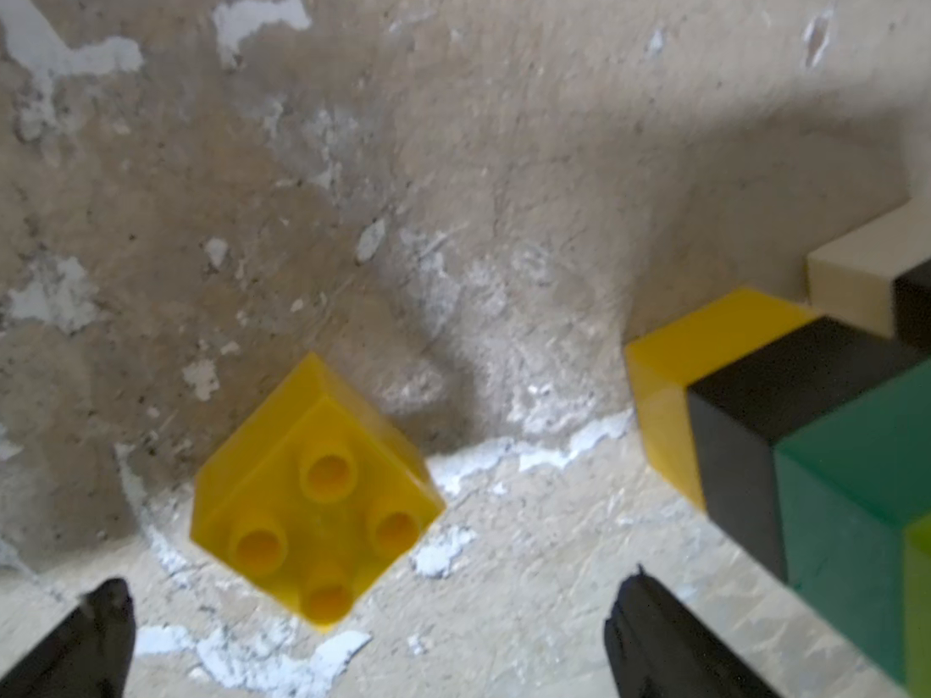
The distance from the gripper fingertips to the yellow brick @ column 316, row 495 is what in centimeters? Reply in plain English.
From the fingertips, the distance to the yellow brick @ column 316, row 495 comes to 2.3 centimetres.
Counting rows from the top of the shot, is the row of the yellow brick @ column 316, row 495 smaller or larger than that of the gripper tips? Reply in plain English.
The row number is smaller for the yellow brick @ column 316, row 495.
